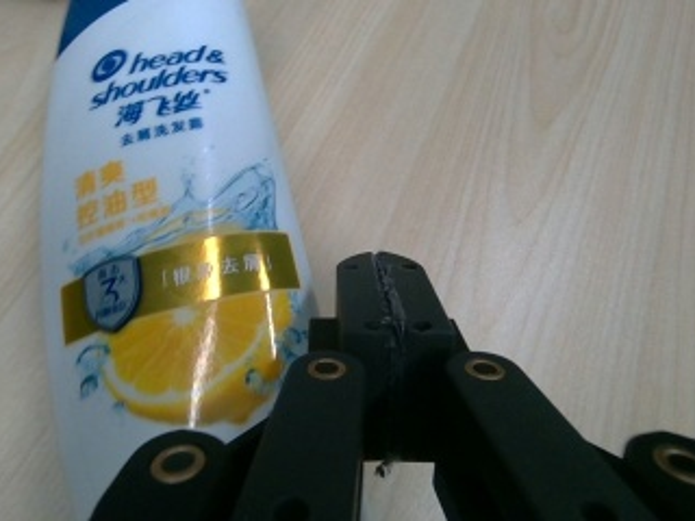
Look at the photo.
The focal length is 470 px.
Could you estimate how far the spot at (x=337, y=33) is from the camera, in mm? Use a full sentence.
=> The camera sees the spot at (x=337, y=33) at a depth of 174 mm.
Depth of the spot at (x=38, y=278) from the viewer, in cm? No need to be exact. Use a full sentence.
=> The camera sees the spot at (x=38, y=278) at a depth of 12 cm.
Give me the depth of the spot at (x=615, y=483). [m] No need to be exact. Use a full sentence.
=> In camera coordinates, the spot at (x=615, y=483) has a depth of 0.05 m.
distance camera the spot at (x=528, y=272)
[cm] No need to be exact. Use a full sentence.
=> Seen from the camera, the spot at (x=528, y=272) lies at a depth of 15 cm.
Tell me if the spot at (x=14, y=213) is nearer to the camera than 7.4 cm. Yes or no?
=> no
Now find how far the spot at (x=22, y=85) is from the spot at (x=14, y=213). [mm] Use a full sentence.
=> Measured in 3D, the distance from the spot at (x=14, y=213) to the spot at (x=22, y=85) is 45 mm.
